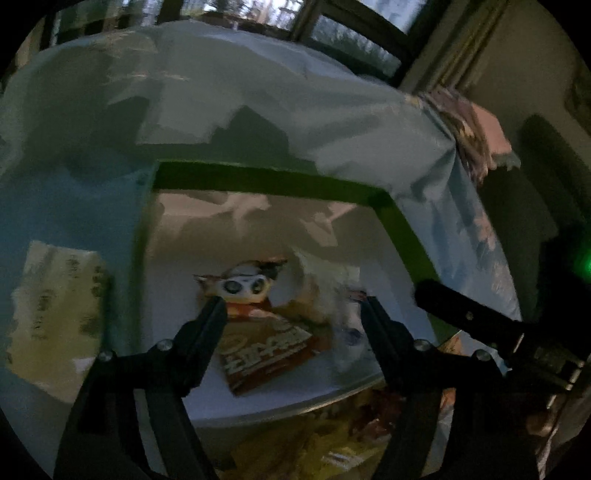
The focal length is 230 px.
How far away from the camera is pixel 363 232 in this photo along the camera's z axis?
0.297 m

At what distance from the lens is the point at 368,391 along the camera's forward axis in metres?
0.161

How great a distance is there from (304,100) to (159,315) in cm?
36.3

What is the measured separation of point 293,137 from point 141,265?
307 millimetres

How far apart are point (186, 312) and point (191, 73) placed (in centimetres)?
32.3

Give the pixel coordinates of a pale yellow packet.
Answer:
[55,313]

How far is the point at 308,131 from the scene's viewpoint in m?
0.354

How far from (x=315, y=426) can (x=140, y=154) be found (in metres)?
0.372

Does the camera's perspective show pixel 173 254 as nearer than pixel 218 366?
No

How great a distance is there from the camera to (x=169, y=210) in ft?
0.657

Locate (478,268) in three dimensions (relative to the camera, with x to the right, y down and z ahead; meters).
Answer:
(0.464, 0.066, 0.434)

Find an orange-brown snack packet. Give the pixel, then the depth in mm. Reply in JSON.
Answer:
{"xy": [265, 350], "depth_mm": 150}

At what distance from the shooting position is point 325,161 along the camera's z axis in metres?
0.376

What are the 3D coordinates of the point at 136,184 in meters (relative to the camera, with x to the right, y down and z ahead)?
(-0.177, -0.065, 0.201)

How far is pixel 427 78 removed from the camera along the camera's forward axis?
0.833 metres

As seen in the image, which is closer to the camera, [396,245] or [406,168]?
[396,245]

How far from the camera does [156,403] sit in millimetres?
47

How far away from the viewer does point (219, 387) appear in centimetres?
13.4

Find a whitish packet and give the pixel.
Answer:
(332, 292)

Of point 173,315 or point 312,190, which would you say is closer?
point 173,315
